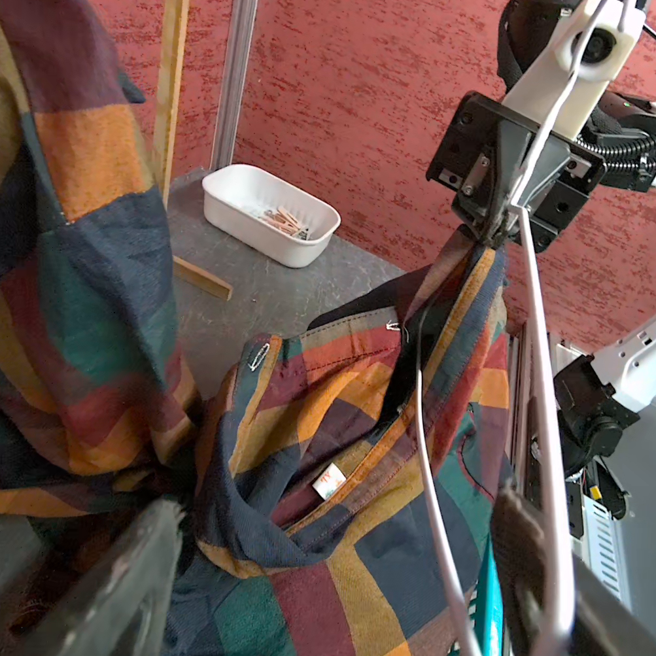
| the plaid case at pixel column 315, row 400 L-R distance from jaws | Left by 1.1cm. |
| forward distance from the gripper tips along the gripper's pointing direction to the plaid case at pixel column 315, row 400 | 13.5cm. |
